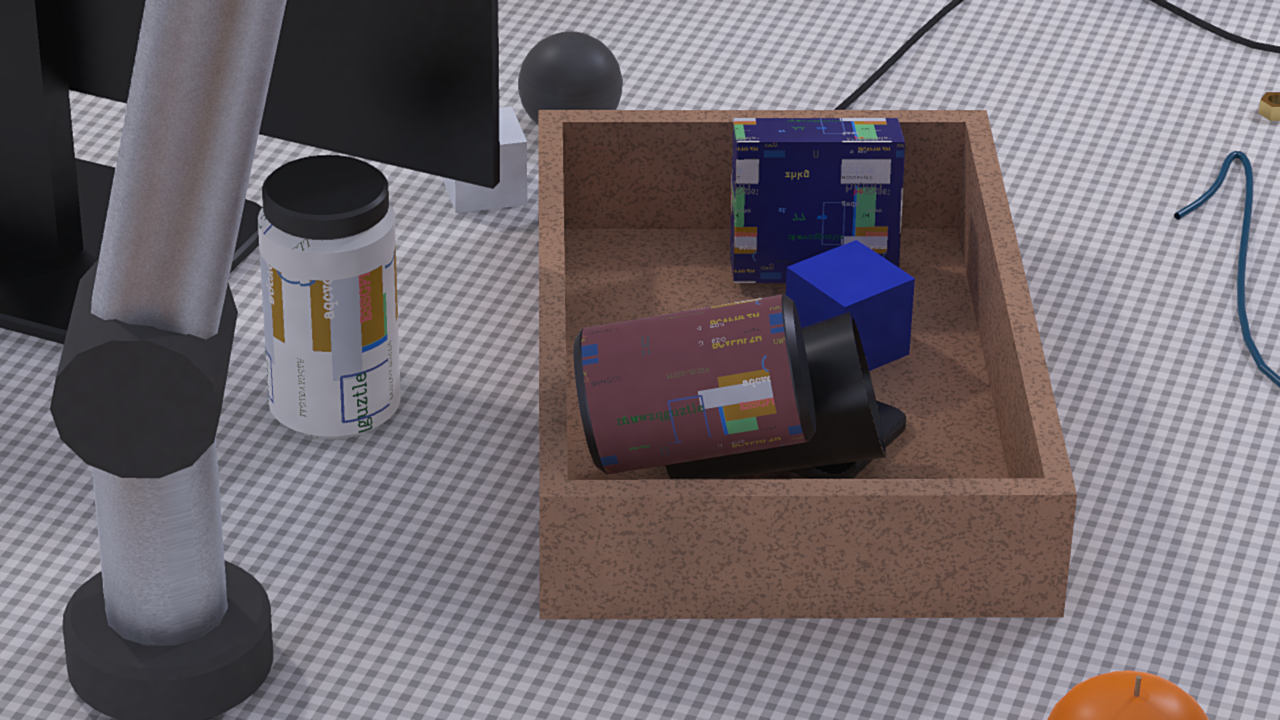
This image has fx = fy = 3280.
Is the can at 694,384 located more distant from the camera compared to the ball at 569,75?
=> no
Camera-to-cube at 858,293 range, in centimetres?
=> 177
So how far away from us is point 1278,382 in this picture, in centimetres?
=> 180
